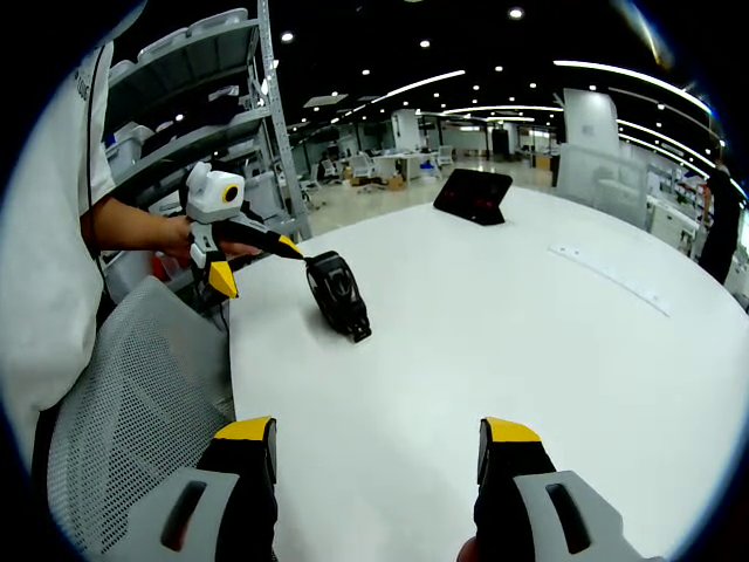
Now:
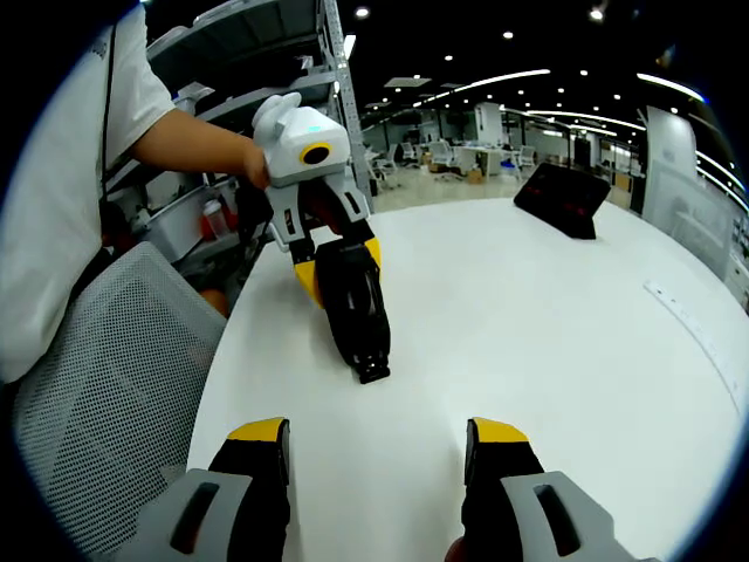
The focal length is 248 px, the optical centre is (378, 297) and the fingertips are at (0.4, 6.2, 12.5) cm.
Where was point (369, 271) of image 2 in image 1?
[347, 270]
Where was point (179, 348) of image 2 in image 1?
[193, 362]
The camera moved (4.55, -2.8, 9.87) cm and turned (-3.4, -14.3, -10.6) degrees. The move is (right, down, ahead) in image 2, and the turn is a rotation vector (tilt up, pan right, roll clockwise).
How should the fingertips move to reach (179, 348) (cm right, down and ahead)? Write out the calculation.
Same point in image 1: (193, 362)
Lens distortion: too large to triangulate
Depth ≈ 20.0 cm
Right of the camera ≈ -21.4 cm
Down from the camera ≈ 5.5 cm
From the fingertips = (right, down, depth) − fingertips = (-21.4, 5.5, 20.0) − (0.4, 6.2, 12.5) = (-21.8, -0.7, 7.5) cm
Is that point where the fingertips would close? no
